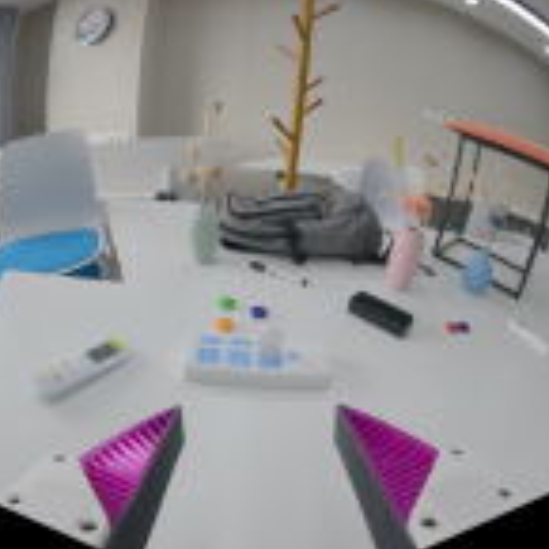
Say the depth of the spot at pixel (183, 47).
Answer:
91.5 in
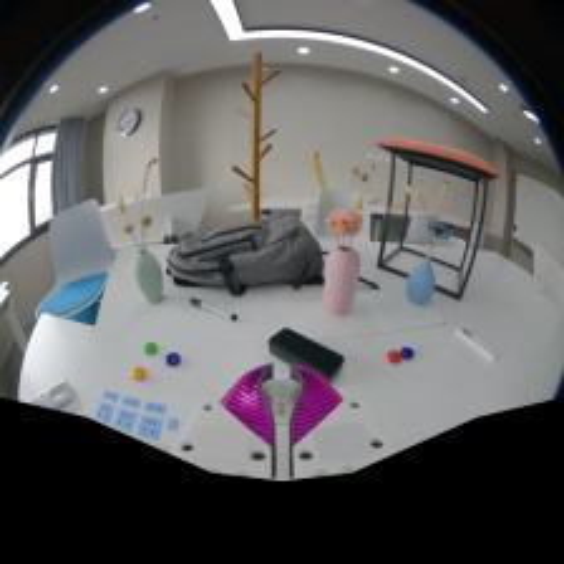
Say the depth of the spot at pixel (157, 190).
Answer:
80.6 in
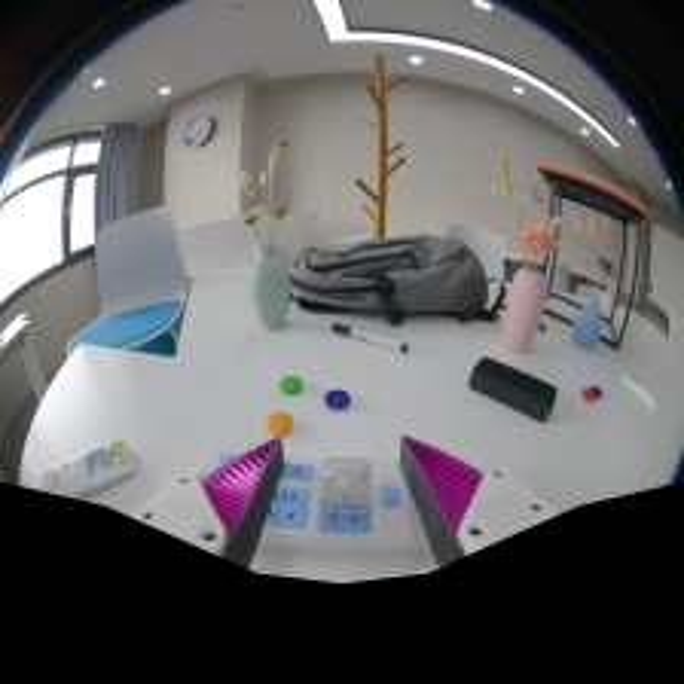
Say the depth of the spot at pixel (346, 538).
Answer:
5.6 in
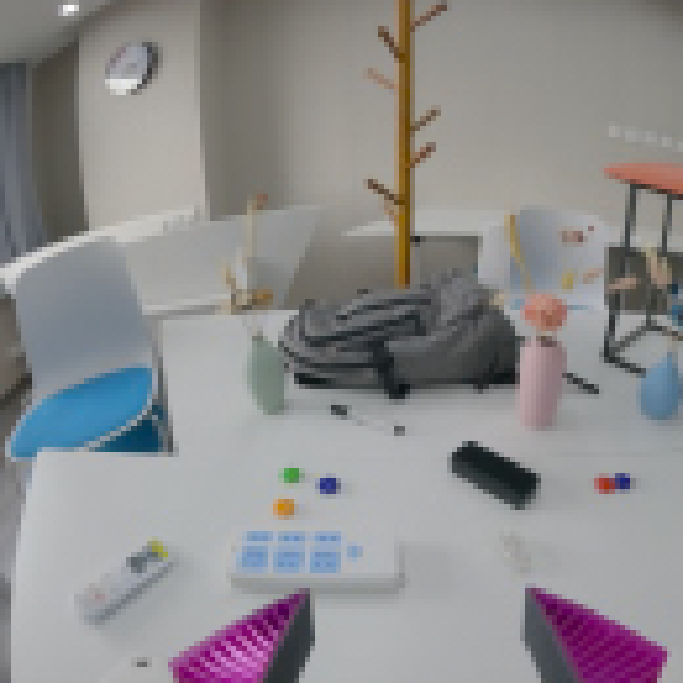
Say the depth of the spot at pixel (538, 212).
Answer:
64.2 in
